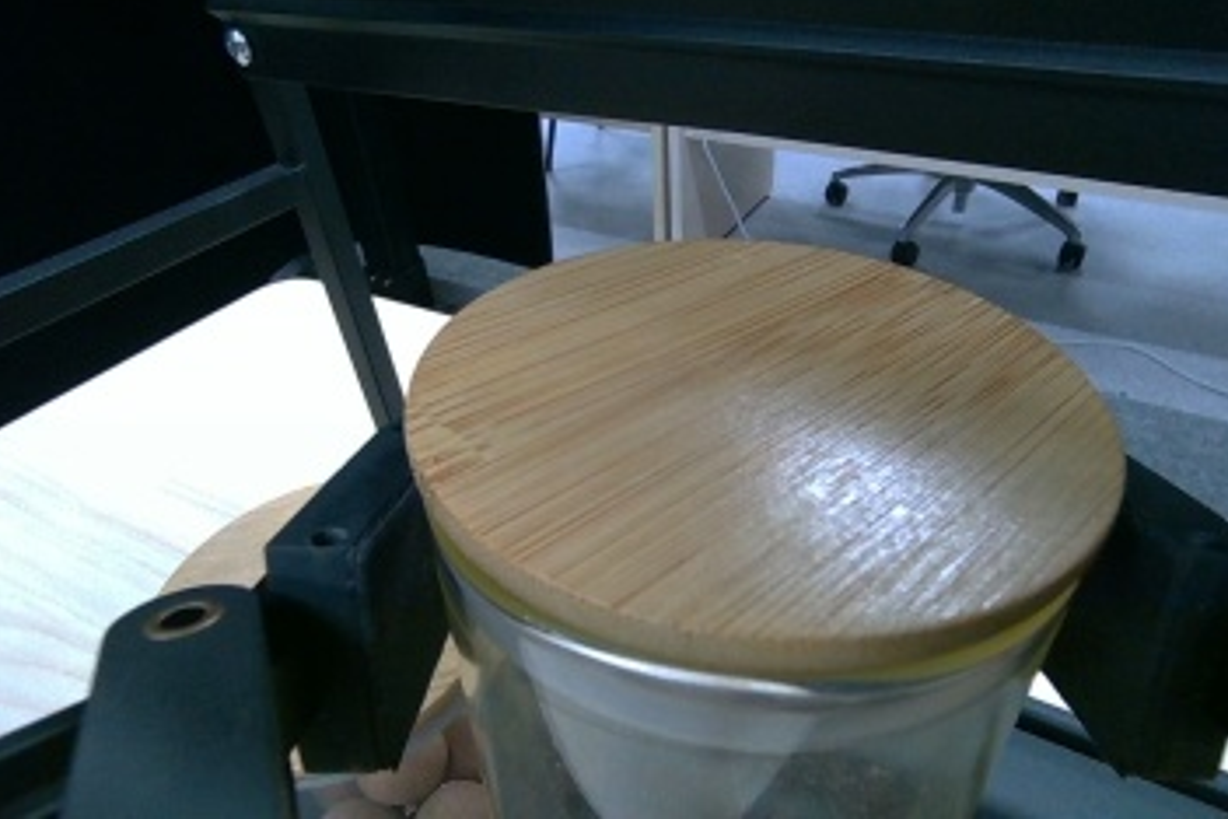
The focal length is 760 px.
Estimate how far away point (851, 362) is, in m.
0.084
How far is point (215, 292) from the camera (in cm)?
110.1
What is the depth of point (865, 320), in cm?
9.1
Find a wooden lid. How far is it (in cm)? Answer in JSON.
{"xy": [771, 460], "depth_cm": 7.0}
